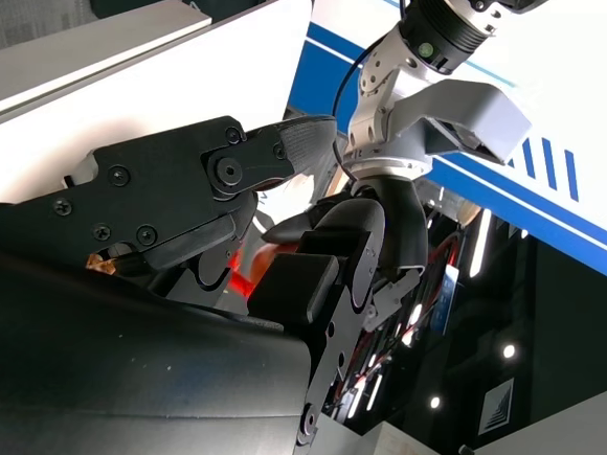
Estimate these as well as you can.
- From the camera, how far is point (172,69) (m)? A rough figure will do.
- 0.35 meters.
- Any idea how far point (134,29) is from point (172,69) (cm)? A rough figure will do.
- 4 centimeters.
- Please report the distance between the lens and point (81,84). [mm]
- 281 millimeters.
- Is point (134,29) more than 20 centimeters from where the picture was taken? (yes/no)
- Yes.
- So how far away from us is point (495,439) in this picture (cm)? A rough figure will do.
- 285 centimeters.
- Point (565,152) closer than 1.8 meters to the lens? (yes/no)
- Yes.
